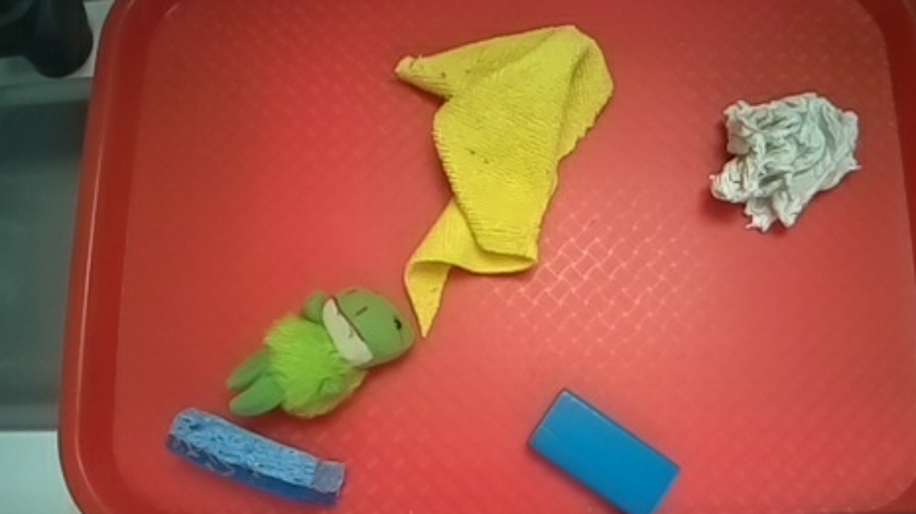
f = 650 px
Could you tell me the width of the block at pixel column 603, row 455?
31mm
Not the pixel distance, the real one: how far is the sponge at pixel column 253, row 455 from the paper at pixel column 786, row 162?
268mm
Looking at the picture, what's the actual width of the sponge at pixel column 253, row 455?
21mm
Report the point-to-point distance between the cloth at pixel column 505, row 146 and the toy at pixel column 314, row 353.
125mm
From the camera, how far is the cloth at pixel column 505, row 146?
293mm
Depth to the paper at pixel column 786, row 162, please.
289mm
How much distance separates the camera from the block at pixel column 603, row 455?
281mm
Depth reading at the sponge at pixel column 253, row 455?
274mm
